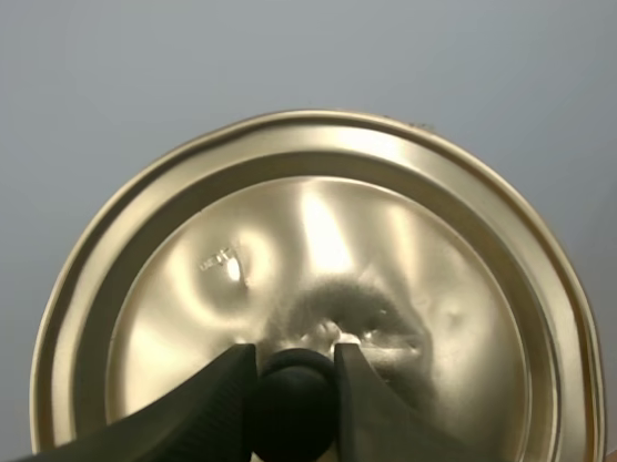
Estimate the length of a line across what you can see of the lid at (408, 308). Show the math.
Actual size ≈ 16.2 cm
Edges: (66, 263), (595, 334)
Apparent size = sqrt((595 - 66)^2 + (334 - 263)^2) = 534 px
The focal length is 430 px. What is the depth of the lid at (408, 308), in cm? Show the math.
Depth = focal length * actual size / apparent size = 430 * 16.2 / 534 = 13.0 cm
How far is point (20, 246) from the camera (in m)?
0.289
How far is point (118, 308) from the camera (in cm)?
14.3
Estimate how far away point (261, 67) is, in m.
0.296
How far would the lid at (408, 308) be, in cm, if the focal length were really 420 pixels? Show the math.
Depth = focal length * actual size / apparent size = 420 * 16.2 / 534 = 12.7 cm
